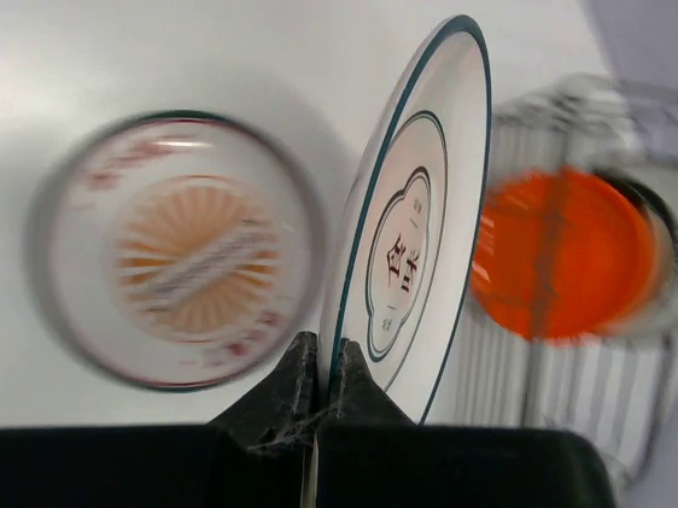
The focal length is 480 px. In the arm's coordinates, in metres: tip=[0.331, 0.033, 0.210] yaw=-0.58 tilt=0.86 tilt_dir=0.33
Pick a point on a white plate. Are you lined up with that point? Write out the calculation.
White plate: pixel (181, 252)
Where the gripper would land if lowered vertically: (167, 261)
Error right in the image: about 0.009 m
Error up in the image: about 0.005 m
Image right, in the arm's axes = (cos(yaw), sin(yaw)) = (cos(-0.58), sin(-0.58)) = (0.836, -0.548)
Image up, in the arm's axes = (-sin(yaw), cos(yaw)) = (0.548, 0.836)
Move = error right * image right + error up * image up = 0.009 * (0.836, -0.548) + 0.005 * (0.548, 0.836) = (0.010, -0.001) m
Goal = tip + move = (0.331, 0.033) + (0.010, -0.001) = (0.341, 0.032) m
Distance to move = sqrt(0.010^2 + (-0.001)^2) = 0.010 m
Lined up (within 0.02 m)? 0.010 < 0.02, so yes
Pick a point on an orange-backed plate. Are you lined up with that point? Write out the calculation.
Orange-backed plate: pixel (563, 254)
Where the gripper would land if lowered vertically: (167, 261)
Error right in the image: about 0.300 m
Error up in the image: about -0.010 m
Image right, in the arm's axes = (cos(yaw), sin(yaw)) = (cos(-0.58), sin(-0.58)) = (0.836, -0.548)
Image up, in the arm's axes = (-sin(yaw), cos(yaw)) = (0.548, 0.836)
Move = error right * image right + error up * image up = 0.300 * (0.836, -0.548) + (-0.010) * (0.548, 0.836) = (0.245, -0.173) m
Goal = tip + move = (0.331, 0.033) + (0.245, -0.173) = (0.576, -0.140) m
Distance to move = sqrt(0.245^2 + (-0.173)^2) = 0.300 m
Lined up (within 0.02 m)? 0.300 >= 0.02, so no
